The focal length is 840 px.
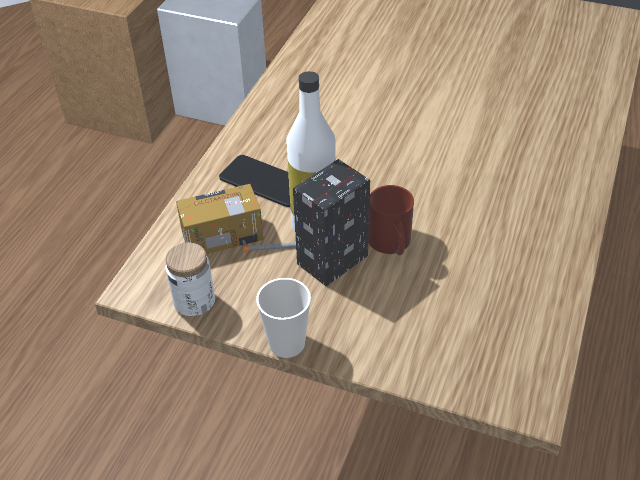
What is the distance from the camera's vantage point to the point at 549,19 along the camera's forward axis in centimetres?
188.0

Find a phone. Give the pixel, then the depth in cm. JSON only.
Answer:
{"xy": [260, 178], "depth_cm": 151.2}

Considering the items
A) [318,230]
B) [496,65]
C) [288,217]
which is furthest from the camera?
[496,65]

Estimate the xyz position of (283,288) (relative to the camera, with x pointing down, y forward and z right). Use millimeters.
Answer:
(71, 1225, -53)

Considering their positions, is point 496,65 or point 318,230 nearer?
point 318,230

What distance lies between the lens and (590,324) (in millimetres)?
2252

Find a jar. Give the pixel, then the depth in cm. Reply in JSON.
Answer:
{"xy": [190, 279], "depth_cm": 123.9}

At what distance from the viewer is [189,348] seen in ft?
7.28

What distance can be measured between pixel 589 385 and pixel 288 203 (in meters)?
1.07

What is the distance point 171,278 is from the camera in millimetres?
1245

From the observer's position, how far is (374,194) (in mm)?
1371

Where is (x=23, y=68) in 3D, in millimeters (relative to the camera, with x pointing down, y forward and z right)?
(-641, 3141, -1109)

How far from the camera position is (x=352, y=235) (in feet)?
4.31

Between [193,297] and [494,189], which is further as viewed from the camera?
[494,189]

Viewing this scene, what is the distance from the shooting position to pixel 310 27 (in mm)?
1875

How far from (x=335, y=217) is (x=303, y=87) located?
0.20 m

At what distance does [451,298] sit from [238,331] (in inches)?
13.25

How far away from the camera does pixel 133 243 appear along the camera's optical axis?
249.4cm

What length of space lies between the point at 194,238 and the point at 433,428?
94.9cm
